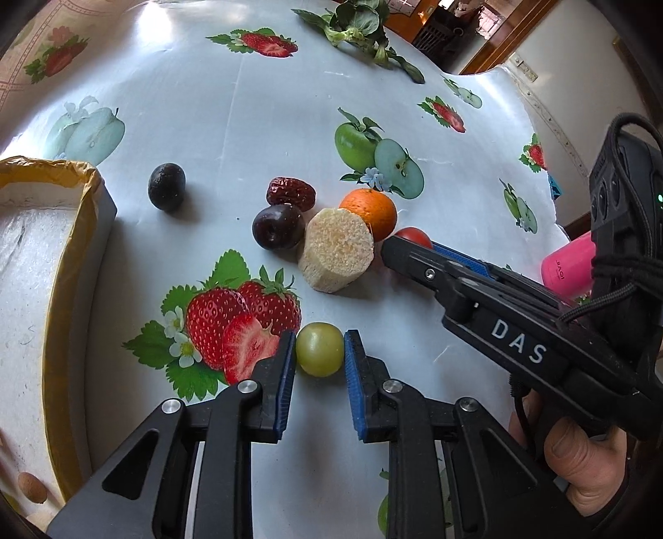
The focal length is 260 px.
camera to the spot at pixel x=488, y=214 distance pls

Its depth is about 0.233 meters.

Give the depth of the spot at pixel x=250, y=132 relative to the camera.

Around 0.156 meters.

In terms of distance to the camera, which is greater: the spot at pixel x=252, y=185 or the spot at pixel x=450, y=431?

I think the spot at pixel x=252, y=185.

Tell me the distance between the camera and the spot at pixel x=229, y=230.

It's about 0.138 meters away.

How long would a straight line from the spot at pixel x=252, y=185 to the spot at pixel x=450, y=431 be?

They're about 0.161 meters apart.

